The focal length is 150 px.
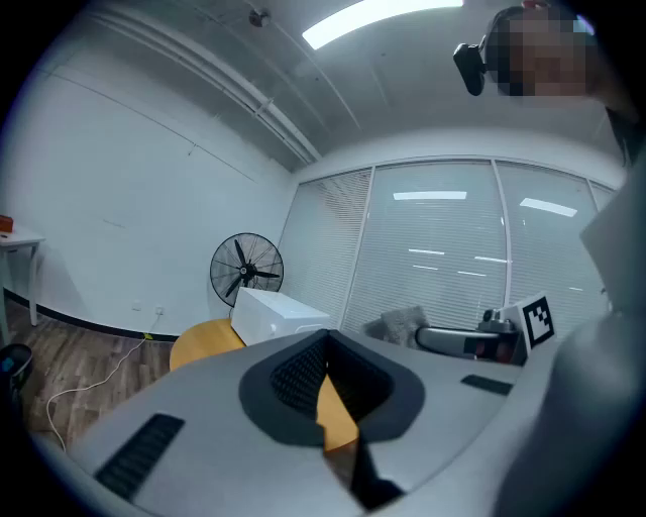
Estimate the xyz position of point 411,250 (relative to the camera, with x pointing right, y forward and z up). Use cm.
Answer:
(63.0, 102.0, 5.5)

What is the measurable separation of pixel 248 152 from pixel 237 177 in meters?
0.386

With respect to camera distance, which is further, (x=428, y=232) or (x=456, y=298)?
(x=428, y=232)

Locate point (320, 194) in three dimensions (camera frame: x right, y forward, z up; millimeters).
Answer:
(-47, 1736, 764)

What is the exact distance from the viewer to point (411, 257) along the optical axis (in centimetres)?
100.7

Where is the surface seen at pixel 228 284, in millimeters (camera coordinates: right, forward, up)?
(-979, 1403, -264)

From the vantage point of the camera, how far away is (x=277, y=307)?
0.621 m

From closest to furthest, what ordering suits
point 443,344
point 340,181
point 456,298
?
point 443,344
point 456,298
point 340,181

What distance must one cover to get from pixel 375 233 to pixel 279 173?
1737mm

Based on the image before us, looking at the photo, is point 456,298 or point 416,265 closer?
point 456,298

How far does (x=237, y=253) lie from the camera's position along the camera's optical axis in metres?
1.440

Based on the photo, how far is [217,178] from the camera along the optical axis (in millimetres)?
1413

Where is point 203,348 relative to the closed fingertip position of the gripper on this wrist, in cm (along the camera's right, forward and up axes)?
(-51.0, 37.0, -32.3)

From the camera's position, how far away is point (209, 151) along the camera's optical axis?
126.9 centimetres

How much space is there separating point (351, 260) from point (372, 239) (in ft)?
0.795

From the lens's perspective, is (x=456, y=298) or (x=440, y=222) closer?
(x=456, y=298)

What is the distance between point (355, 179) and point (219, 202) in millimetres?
1542

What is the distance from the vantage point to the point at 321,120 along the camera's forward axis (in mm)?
1840

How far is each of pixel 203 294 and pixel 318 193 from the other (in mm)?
1795

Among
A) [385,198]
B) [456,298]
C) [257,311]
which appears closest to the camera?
[257,311]

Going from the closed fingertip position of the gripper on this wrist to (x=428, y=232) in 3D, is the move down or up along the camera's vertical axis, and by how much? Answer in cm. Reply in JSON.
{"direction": "up", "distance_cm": 24.1}

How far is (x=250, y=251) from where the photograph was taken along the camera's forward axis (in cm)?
149.0

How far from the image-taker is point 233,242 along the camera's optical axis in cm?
144.1

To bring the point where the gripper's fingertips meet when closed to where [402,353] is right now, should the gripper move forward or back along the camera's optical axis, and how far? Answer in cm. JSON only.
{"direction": "back", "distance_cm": 3.9}

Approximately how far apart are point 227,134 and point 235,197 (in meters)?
0.816

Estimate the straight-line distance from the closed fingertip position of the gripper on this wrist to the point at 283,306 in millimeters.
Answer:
618

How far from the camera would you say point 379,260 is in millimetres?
1139
